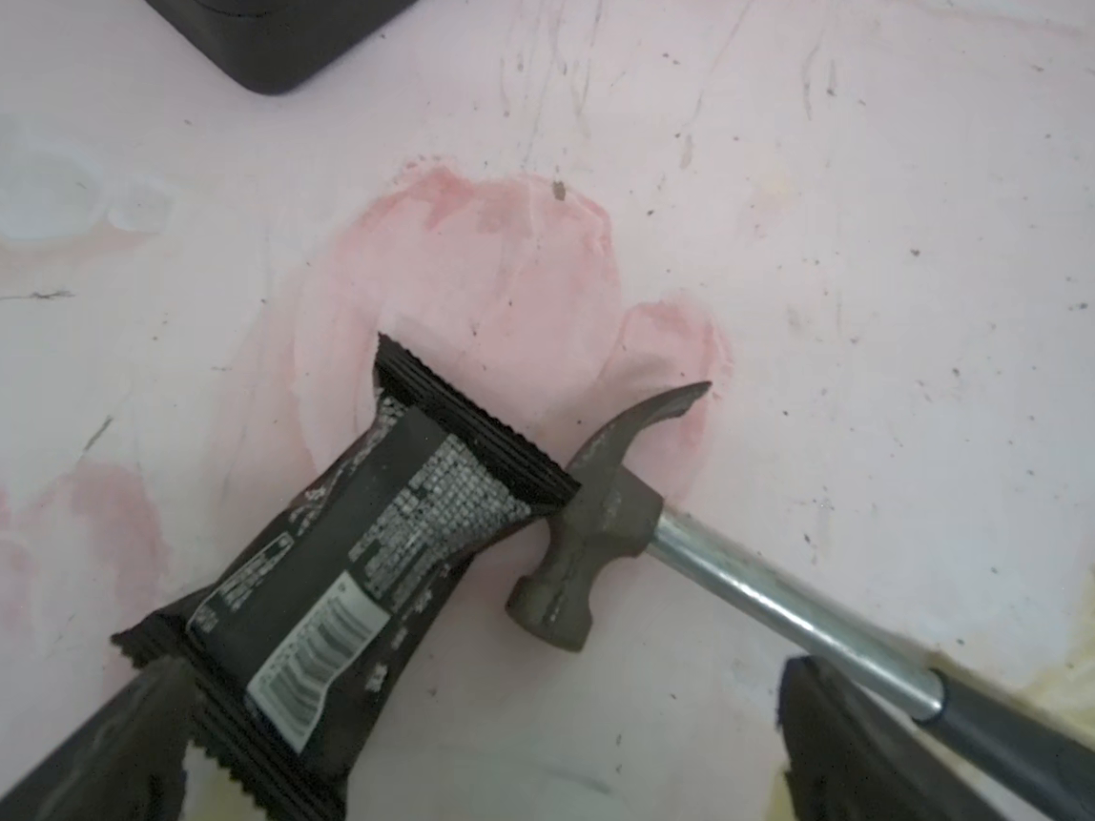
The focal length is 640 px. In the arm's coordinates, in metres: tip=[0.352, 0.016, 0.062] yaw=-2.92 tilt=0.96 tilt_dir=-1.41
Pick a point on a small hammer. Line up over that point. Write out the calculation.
Small hammer: at (594, 539)
Spot straight below the gripper: (470, 698)
Gap right in the picture ≈ 0.025 m
Gap up in the picture ≈ 0.028 m
Picture right, in the arm's axes = (cos(yaw), sin(yaw)) = (cos(-2.92), sin(-2.92)) = (-0.976, -0.220)
Picture up, in the arm's axes = (-sin(yaw), cos(yaw)) = (0.220, -0.976)
Move = gap right * picture right + gap up * picture up = 0.025 * (-0.976, -0.220) + 0.028 * (0.220, -0.976) = (-0.018, -0.033) m
Goal = tip + move = (0.352, 0.016) + (-0.018, -0.033) = (0.334, -0.017) m
Length of the move = sqrt((-0.018)^2 + (-0.033)^2) = 0.038 m
Lined up already (within 0.02 m)? 0.038 >= 0.02, so no
